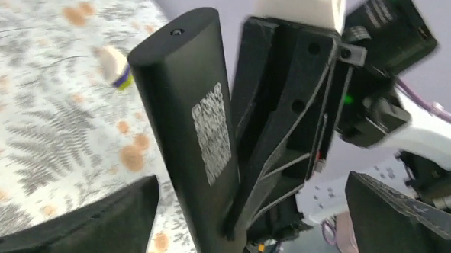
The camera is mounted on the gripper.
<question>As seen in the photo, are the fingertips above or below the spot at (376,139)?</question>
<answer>below</answer>
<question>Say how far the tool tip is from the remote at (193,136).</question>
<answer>1.8 inches</answer>
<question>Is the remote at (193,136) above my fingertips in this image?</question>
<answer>yes</answer>
